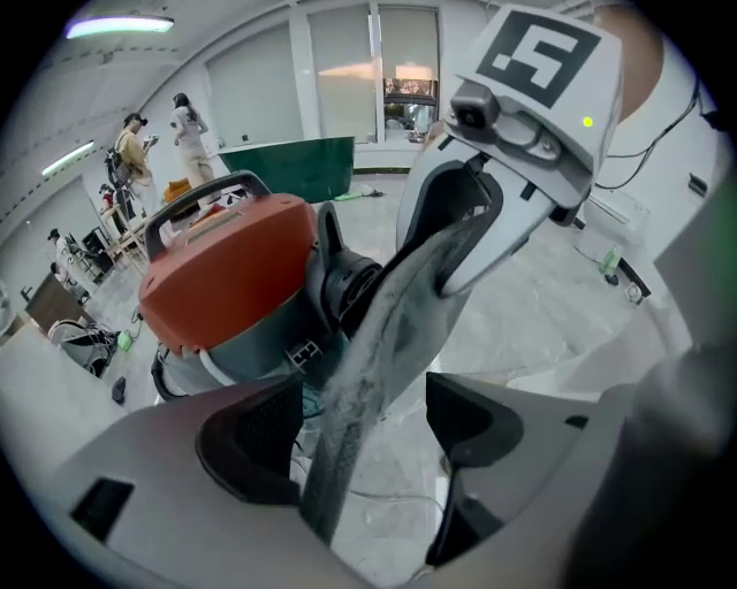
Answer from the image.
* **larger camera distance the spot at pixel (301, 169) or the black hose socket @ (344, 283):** The spot at pixel (301, 169)
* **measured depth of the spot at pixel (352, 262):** 12.5 cm
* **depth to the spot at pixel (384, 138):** 192.4 cm
